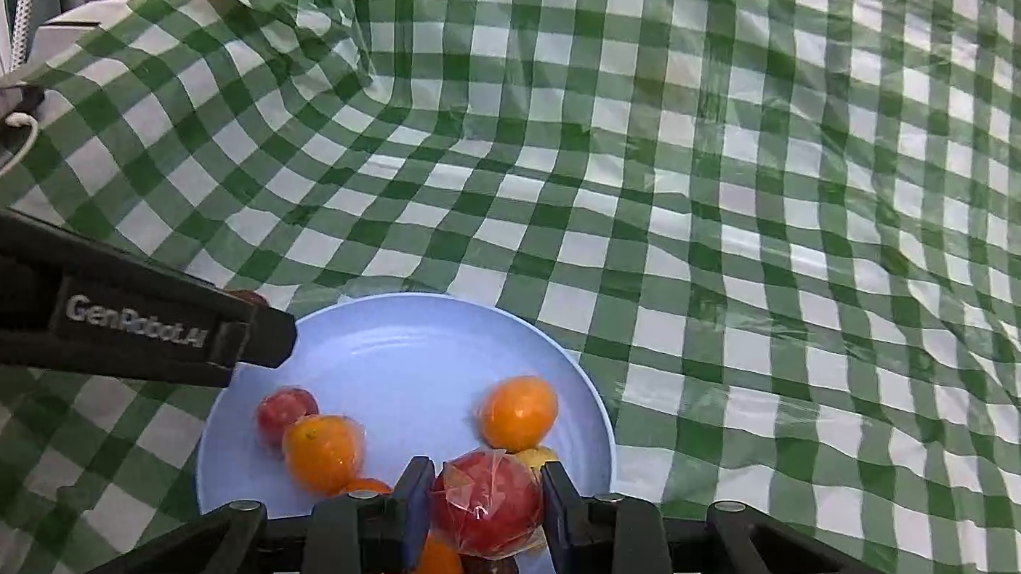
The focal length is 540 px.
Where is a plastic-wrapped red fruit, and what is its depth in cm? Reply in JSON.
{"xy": [485, 502], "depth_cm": 12.8}
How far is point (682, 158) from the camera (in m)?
0.447
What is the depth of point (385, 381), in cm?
29.4
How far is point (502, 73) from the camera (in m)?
0.469
